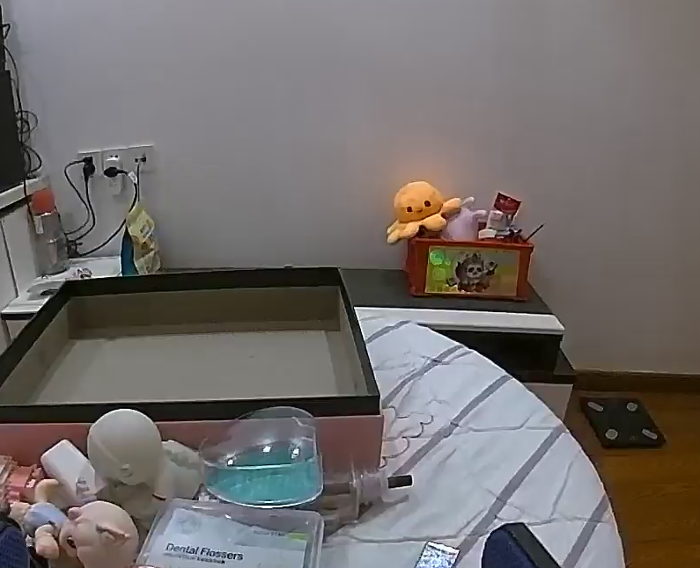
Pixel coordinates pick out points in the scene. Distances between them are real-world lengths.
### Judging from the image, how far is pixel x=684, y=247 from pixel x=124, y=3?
around 189.3 cm

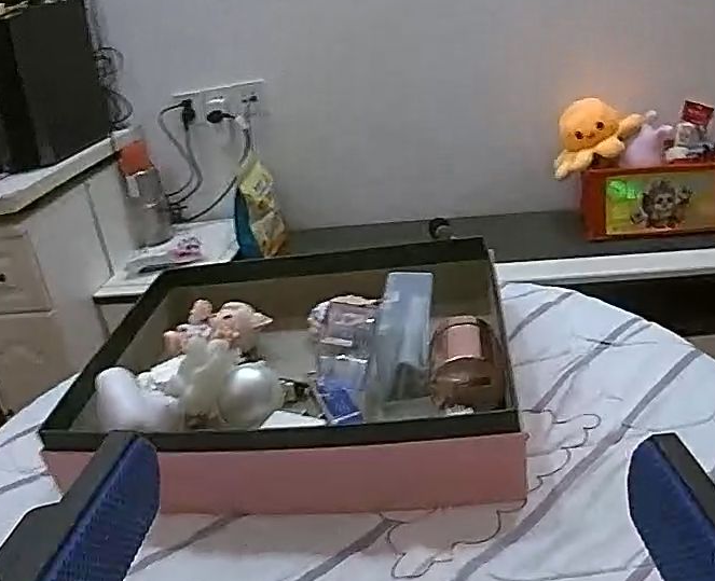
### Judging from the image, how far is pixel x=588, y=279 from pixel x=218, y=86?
around 98.5 cm

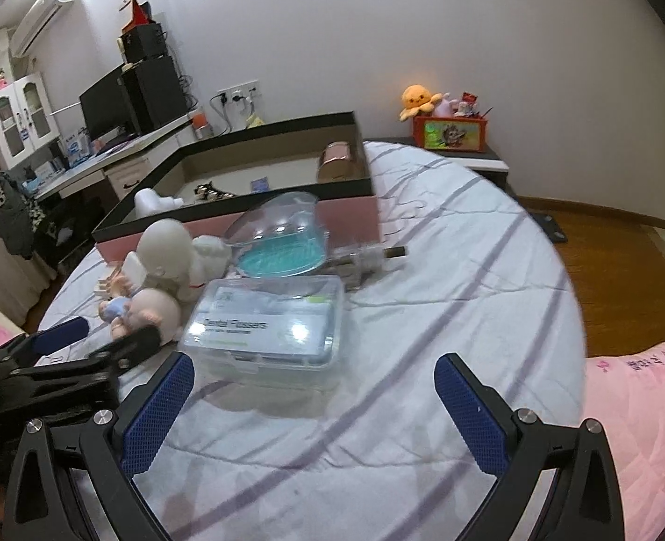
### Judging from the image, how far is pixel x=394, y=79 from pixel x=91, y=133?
around 182.8 cm

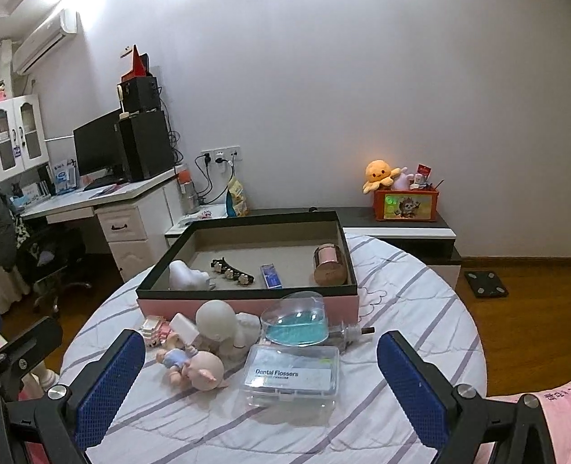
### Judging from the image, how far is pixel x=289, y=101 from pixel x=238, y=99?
around 28.0 cm

